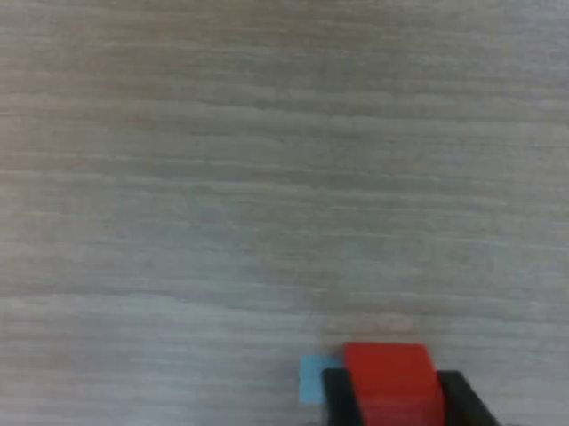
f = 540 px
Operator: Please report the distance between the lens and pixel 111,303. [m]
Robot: 0.168 m
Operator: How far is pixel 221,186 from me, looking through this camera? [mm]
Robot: 154 mm
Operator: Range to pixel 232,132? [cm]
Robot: 14.8 cm
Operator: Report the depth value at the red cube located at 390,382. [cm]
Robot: 15.4 cm
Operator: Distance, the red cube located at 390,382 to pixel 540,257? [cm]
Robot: 5.6 cm
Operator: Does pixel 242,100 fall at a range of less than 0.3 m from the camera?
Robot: yes
